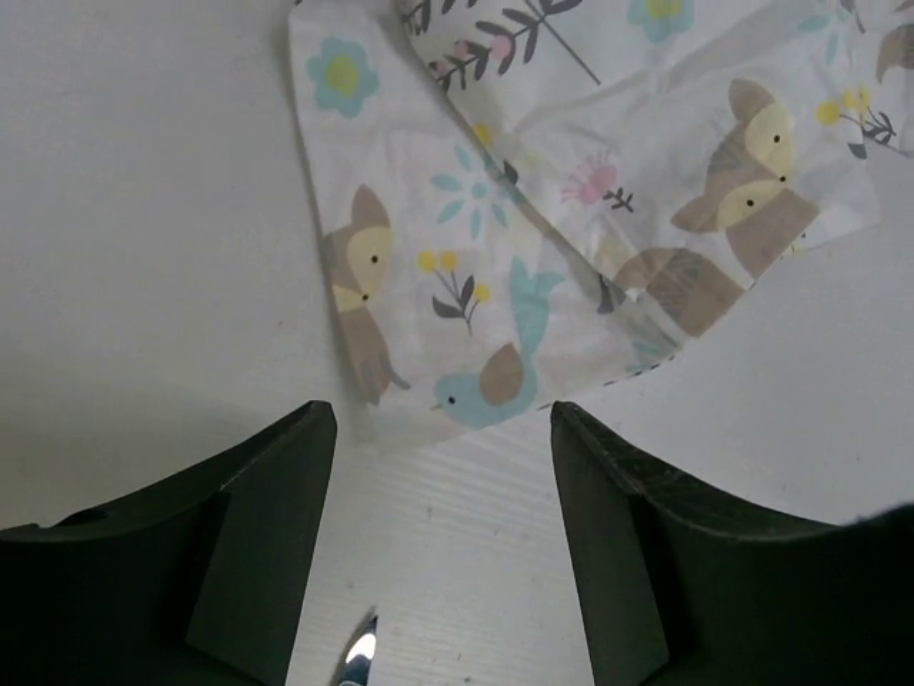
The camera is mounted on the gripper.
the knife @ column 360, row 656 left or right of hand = left
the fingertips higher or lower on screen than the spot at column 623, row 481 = higher
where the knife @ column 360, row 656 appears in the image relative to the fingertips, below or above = below
